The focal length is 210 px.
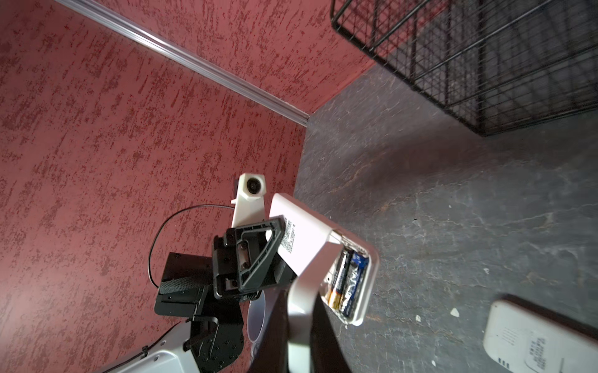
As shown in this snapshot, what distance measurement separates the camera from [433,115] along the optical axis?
0.347 metres

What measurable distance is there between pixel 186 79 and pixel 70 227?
49.5 centimetres

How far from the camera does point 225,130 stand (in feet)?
2.368

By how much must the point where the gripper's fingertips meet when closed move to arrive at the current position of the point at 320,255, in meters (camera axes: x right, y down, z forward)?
(0.014, -0.015, 0.013)

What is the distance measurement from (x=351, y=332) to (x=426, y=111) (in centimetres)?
38.1

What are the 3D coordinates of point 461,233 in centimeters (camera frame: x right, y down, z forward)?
(20.9, 6.2, 26.4)

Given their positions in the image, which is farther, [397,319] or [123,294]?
[123,294]

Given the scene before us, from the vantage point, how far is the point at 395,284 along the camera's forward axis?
1.056 feet

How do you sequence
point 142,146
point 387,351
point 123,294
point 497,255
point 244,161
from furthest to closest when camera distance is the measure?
point 244,161
point 142,146
point 123,294
point 387,351
point 497,255

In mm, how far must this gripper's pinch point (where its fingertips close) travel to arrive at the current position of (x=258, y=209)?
203

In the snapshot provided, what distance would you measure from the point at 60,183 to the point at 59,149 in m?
0.083

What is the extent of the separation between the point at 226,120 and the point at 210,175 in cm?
18.9

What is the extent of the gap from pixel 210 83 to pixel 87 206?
1.582 ft

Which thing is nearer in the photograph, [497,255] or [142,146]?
[497,255]

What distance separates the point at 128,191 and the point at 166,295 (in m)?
0.443

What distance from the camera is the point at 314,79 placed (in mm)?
668

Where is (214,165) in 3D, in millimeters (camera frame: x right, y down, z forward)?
(-266, -49, 690)

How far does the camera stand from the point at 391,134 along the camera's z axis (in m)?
0.414

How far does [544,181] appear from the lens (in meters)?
0.214

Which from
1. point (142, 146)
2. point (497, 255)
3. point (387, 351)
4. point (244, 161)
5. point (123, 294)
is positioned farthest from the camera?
point (244, 161)

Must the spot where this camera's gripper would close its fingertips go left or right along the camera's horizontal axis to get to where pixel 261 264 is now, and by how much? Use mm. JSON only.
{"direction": "left", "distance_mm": 33}

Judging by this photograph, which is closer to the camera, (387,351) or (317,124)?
(387,351)

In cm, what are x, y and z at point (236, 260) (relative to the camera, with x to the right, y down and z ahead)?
(-6.7, 8.5, 24.1)

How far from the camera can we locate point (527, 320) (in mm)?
189

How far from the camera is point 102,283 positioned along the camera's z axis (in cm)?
52.8

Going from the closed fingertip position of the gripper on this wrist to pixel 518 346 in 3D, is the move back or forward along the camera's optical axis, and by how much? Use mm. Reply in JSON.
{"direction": "forward", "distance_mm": 94}

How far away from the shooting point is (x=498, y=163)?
0.826 feet
